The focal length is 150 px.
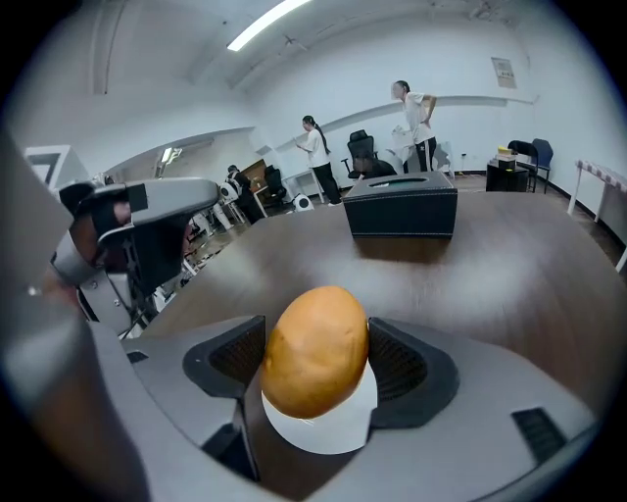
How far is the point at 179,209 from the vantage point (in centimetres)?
9.8

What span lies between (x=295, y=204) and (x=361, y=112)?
7.507 ft

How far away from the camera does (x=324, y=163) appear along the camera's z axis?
2486 millimetres

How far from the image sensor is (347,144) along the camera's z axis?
8.952ft

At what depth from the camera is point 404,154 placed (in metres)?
1.749

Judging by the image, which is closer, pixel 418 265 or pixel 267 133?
pixel 418 265

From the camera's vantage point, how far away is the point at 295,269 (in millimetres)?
320

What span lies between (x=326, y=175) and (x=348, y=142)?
960 millimetres

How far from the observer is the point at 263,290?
0.980ft

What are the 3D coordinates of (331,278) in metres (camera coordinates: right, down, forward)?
(0.030, 0.058, 0.260)

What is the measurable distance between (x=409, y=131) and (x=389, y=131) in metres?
0.956

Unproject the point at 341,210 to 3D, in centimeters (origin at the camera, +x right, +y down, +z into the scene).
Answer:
(9.3, -12.5, 50.0)

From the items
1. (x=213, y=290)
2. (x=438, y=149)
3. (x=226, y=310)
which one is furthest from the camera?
(x=438, y=149)

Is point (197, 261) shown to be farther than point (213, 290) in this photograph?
Yes

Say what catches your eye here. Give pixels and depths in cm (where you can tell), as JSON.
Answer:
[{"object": "black box", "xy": [402, 214], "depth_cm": 24.5}, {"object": "plate", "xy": [337, 433]}, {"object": "potato", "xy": [316, 363]}]

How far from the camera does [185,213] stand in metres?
0.104

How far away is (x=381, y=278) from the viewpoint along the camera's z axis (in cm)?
22.0

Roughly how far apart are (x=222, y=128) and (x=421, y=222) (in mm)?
3721
